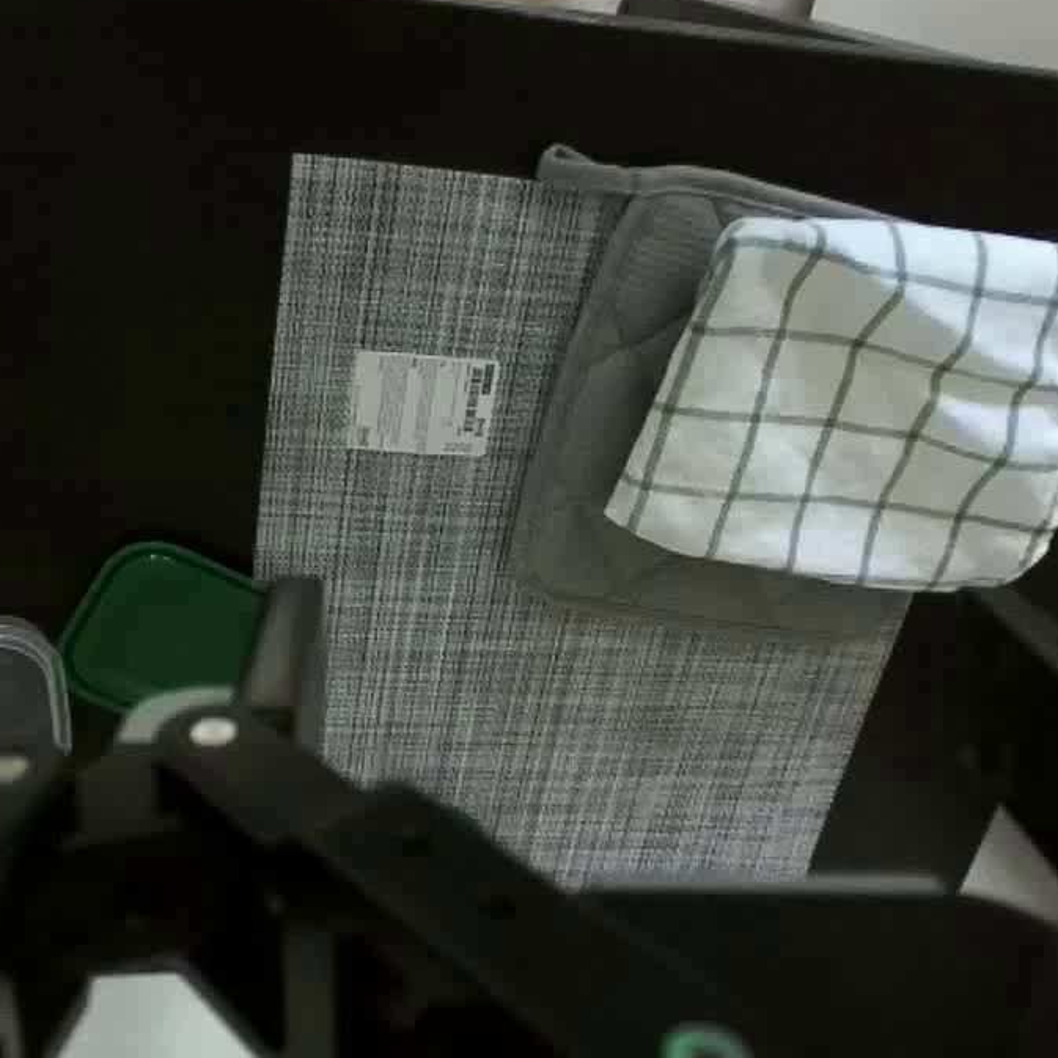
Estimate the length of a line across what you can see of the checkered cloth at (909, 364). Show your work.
Actual size ≈ 16.1 cm
Edge pixels: (870, 585), (934, 228)
Apparent size = √((934 - 870)² + (585 - 228)²) = 363 px
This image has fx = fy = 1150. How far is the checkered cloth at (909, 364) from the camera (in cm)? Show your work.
Distance from the camera = focal length · actual size / apparent size = 1150 · 16.1 / 363 = 51.0 cm
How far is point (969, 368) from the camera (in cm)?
47.9
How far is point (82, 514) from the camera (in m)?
0.491
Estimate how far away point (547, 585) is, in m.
0.531
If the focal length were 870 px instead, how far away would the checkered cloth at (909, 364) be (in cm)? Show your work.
Distance from the camera = focal length · actual size / apparent size = 870 · 16.1 / 363 = 38.6 cm
